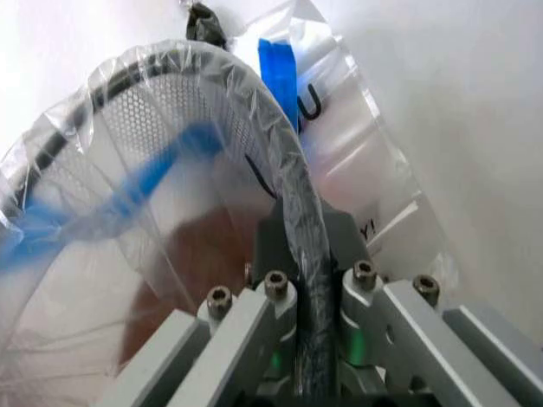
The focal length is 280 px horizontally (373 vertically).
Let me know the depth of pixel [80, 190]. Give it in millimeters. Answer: 173 millimeters
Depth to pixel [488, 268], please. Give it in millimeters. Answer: 393 millimeters
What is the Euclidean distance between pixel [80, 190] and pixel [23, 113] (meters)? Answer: 0.496 meters
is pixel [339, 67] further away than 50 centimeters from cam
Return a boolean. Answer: False
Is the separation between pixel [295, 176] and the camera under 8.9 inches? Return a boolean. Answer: True
